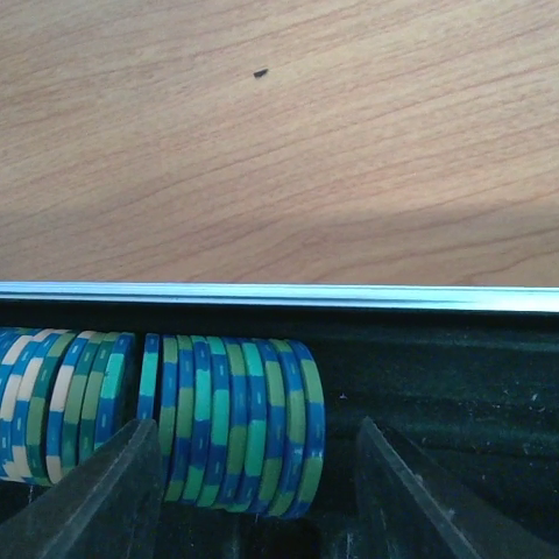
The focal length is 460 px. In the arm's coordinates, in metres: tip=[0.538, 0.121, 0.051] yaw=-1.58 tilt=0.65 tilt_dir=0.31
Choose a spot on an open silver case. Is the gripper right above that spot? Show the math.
Open silver case: at (266, 297)
Spot straight below the gripper: (256, 447)
Gap right in the picture ≈ 0.002 m
Gap up in the picture ≈ 0.032 m
Picture right, in the arm's axes = (cos(yaw), sin(yaw)) = (cos(-1.58), sin(-1.58)) = (-0.009, -1.000)
Picture up, in the arm's axes = (-sin(yaw), cos(yaw)) = (1.000, -0.009)
Move = gap right × picture right + gap up × picture up = 0.002 × (-0.009, -1.000) + 0.032 × (1.000, -0.009) = (0.032, -0.002) m
Target = tip + move = (0.538, 0.121) + (0.032, -0.002) = (0.570, 0.119) m
Distance to move = √(0.032² + (-0.002)²) = 0.032 m
Lined up (within 0.02 m)? 0.032 ≥ 0.02, so no
